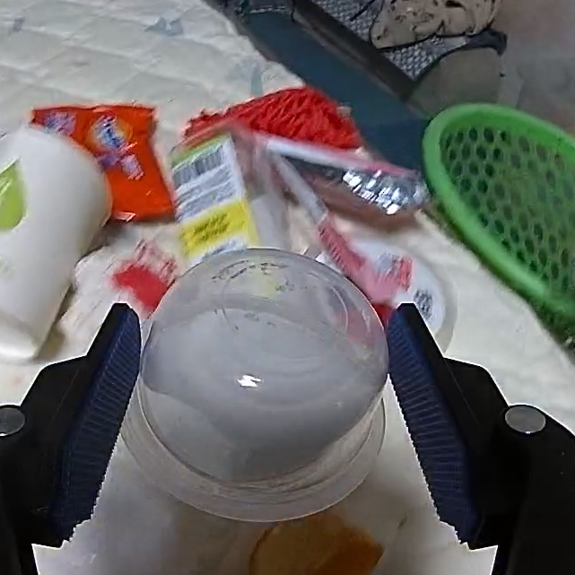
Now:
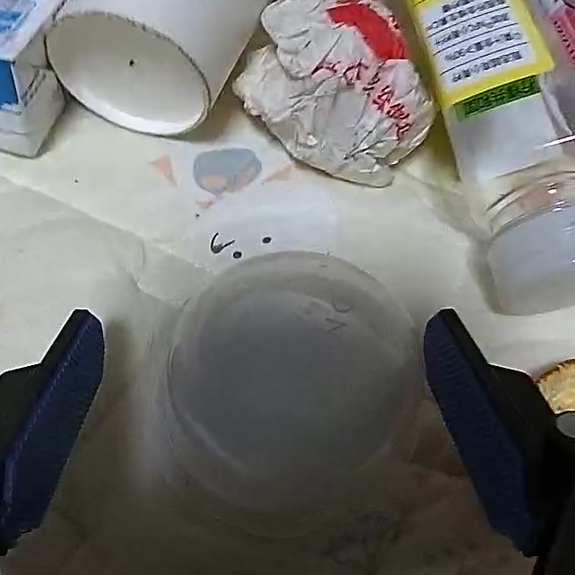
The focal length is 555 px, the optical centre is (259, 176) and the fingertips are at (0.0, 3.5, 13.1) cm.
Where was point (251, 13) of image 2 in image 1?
[63, 275]
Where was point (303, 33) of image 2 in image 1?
[97, 292]
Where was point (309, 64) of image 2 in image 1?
[98, 319]
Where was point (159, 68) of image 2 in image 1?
[1, 324]
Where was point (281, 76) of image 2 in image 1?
[85, 322]
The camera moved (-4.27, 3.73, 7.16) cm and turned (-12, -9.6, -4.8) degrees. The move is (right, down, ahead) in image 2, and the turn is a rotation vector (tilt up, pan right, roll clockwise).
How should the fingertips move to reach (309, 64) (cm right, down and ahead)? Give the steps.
Match in image 1: (98, 319)
Lens distortion: too large to triangulate
Estimated depth ≈ 14.6 cm
Right of the camera = (x − centre x) × depth / focal length = (309 − 259) × 14.6 / 555 = 1.3 cm
Down from the camera = (y − centre y) × depth / focal length = (64 − 176) × 14.6 / 555 = -2.9 cm
Offset = (right, down, depth) − fingertips = (1.3, -2.9, 14.6) − (0.0, 3.5, 13.1) = (1.3, -6.4, 1.5) cm
Between the fingers? no
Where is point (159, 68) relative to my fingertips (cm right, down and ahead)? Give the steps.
Match in image 1: (1, 324)
Lens distortion: too large to triangulate
Estimated depth ≈ 14.6 cm
Right of the camera = (x − centre x) × depth / focal length = (159 − 259) × 14.6 / 555 = -2.6 cm
Down from the camera = (y − centre y) × depth / focal length = (68 − 176) × 14.6 / 555 = -2.8 cm
Offset = (right, down, depth) − fingertips = (-2.6, -2.8, 14.6) − (0.0, 3.5, 13.1) = (-2.6, -6.3, 1.5) cm
Between the fingers? no
